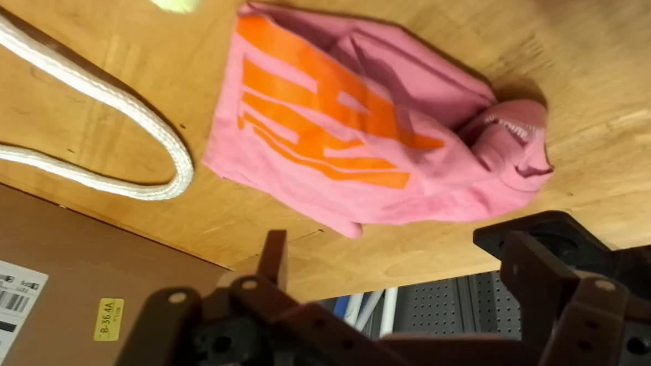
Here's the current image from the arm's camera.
Please tell me whether pixel x=449, y=162 or the cardboard box @ x=132, y=276 is farther from the camera.
The cardboard box @ x=132, y=276.
is pixel x=567, y=23 closer than 8 centimeters to the camera
No.
How far from the camera would you say pixel x=589, y=12 is?
17.1 centimeters.
What's the distance from my viewpoint to pixel x=199, y=150?
32.3 centimeters.
Relative to the camera, is pixel x=455, y=147 farther off than pixel x=4, y=153?
No.
